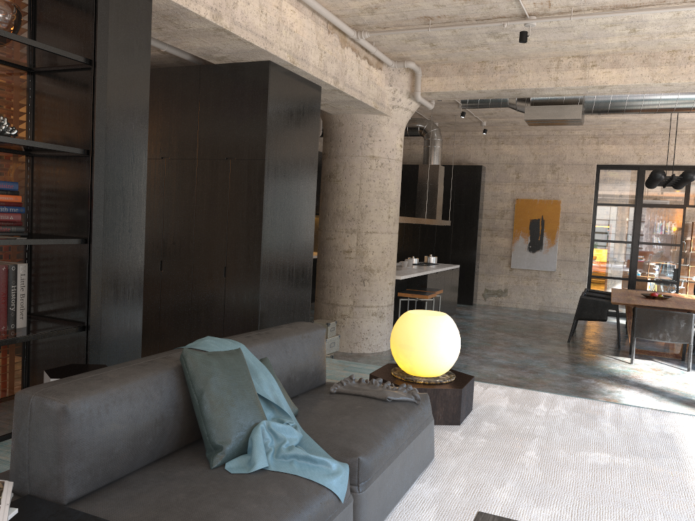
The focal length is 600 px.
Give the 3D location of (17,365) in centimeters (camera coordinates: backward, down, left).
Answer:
(-380, 67, 208)

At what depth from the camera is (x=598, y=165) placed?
1247 centimetres

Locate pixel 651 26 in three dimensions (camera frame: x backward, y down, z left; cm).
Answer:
(-565, -220, -285)

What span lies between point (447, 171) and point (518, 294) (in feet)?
10.0

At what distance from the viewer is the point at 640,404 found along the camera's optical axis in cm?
605

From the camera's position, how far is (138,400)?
1.96m

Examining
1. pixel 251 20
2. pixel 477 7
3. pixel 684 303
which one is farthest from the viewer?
pixel 684 303

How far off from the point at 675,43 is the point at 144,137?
17.6ft

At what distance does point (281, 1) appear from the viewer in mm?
4998

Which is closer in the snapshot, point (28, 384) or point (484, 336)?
point (28, 384)

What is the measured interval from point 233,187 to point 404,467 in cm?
335

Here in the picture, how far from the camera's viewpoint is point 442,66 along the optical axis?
7338mm

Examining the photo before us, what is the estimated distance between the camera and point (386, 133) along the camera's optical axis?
7.61 m

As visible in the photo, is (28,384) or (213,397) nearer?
(213,397)

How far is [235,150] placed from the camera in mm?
5331

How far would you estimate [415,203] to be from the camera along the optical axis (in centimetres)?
1346

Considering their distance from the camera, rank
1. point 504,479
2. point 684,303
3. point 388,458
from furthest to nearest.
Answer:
point 684,303
point 504,479
point 388,458

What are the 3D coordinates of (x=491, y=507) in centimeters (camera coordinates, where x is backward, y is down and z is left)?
(-264, 108, -63)

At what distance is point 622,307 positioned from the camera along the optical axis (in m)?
12.4

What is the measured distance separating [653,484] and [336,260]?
5131 mm

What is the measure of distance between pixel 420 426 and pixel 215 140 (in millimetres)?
3490

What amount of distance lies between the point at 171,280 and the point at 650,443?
415 centimetres
